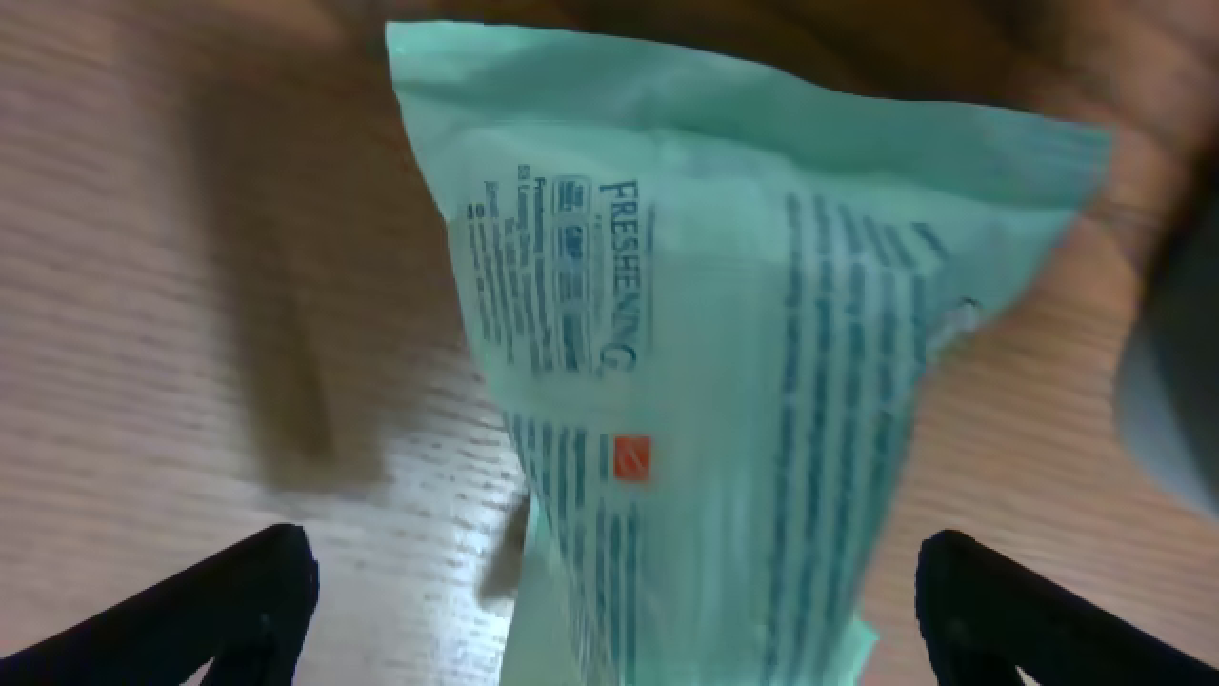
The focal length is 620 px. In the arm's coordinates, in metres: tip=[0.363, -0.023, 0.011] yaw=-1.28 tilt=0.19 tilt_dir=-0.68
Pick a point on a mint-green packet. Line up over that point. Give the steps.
Mint-green packet: pixel (764, 382)
Spot straight below the gripper: (607, 562)
Gap right in the picture ≈ 0.014 m
Gap up in the picture ≈ 0.039 m
Picture right, in the arm's axes = (cos(yaw), sin(yaw)) = (cos(-1.28), sin(-1.28)) = (0.287, -0.958)
Picture up, in the arm's axes = (-sin(yaw), cos(yaw)) = (0.958, 0.287)
Move = gap right × picture right + gap up × picture up = 0.014 × (0.287, -0.958) + 0.039 × (0.958, 0.287) = (0.041, -0.002) m
Goal = tip + move = (0.363, -0.023) + (0.041, -0.002) = (0.404, -0.025) m
Distance to move = √(0.041² + (-0.002)²) = 0.041 m
Lined up to begin with (within 0.02 m)? 0.041 ≥ 0.02, so no
